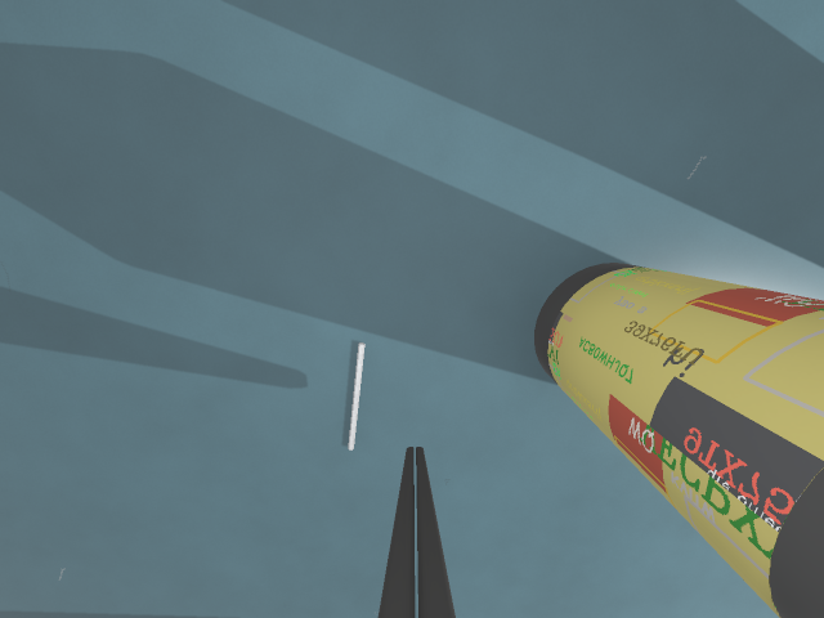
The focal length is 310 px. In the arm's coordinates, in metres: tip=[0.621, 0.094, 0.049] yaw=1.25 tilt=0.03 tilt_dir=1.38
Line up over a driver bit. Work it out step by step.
Driver bit: at (355, 395)
Spot straight below the gripper: (412, 405)
Offset right in the picture ~ -0.027 m
Offset up in the picture ~ 0.008 m
Picture right, in the arm's axes = (cos(yaw), sin(yaw)) = (cos(1.25), sin(1.25)) = (0.315, 0.949)
Picture up, in the arm's axes = (-sin(yaw), cos(yaw)) = (-0.949, 0.315)
Move = offset right * picture right + offset up * picture up = -0.027 * (0.315, 0.949) + 0.008 * (-0.949, 0.315) = (-0.016, -0.023) m
New position = tip + move = (0.621, 0.094) + (-0.016, -0.023) = (0.605, 0.071) m
Length of the move = sqrt((-0.016)**2 + (-0.023)**2) = 0.028 m
Lined up before moving (within 0.02 m)? 0.028 >= 0.02, so no
